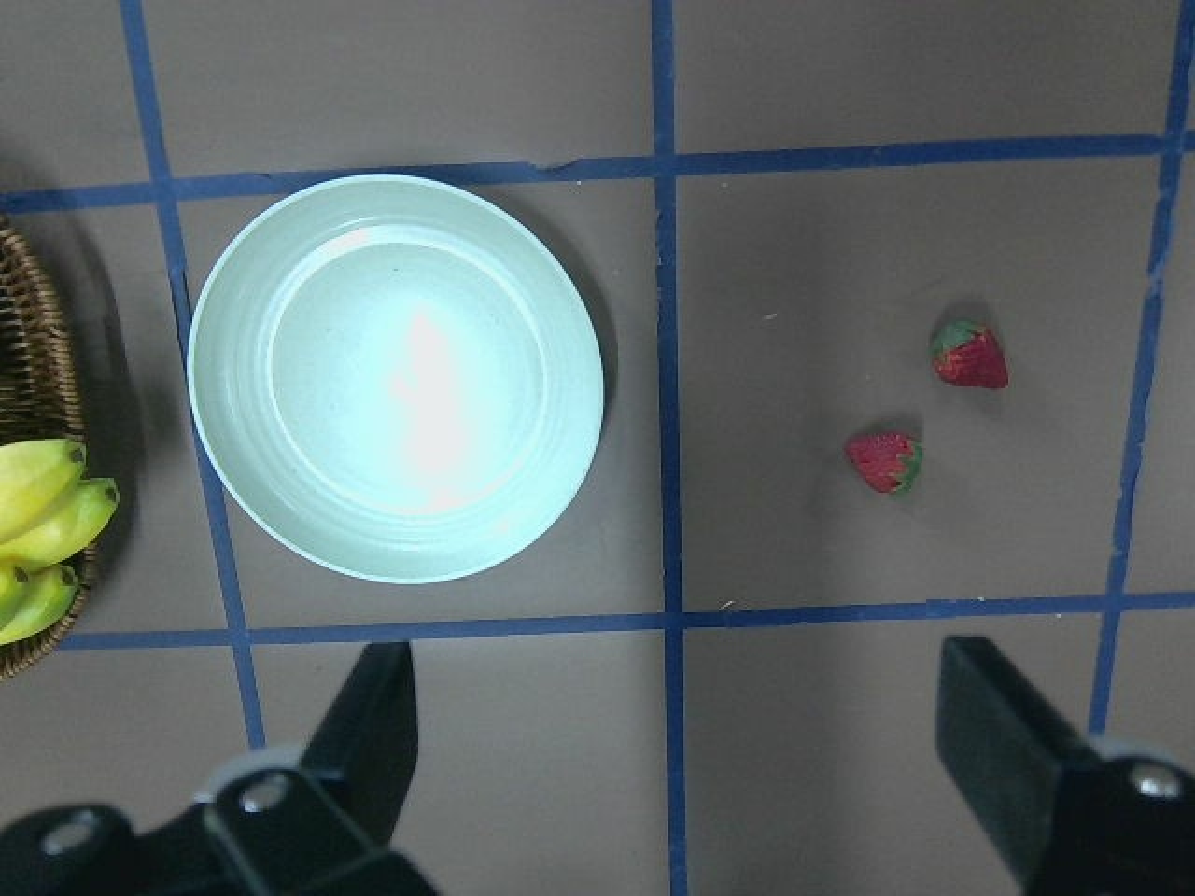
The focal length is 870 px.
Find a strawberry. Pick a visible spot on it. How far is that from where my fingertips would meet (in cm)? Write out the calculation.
Where the fingertips would meet: at (675, 657), depth ≈ 15.9 cm
Strawberry: at (885, 458), depth ≈ 42.8 cm
Ahead = object depth − fingertip depth = 42.8 − 15.9 = 26.9 cm
Right of the fingertips ≈ 12.2 cm
Down from the fingertips ≈ -3.2 cm
Distance = √(ahead² + right² + down²) = √(26.9² + 12.2² + (-3.2)²) = 29.7 cm
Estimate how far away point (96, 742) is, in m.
0.498
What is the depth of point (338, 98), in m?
0.404
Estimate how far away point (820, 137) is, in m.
0.408
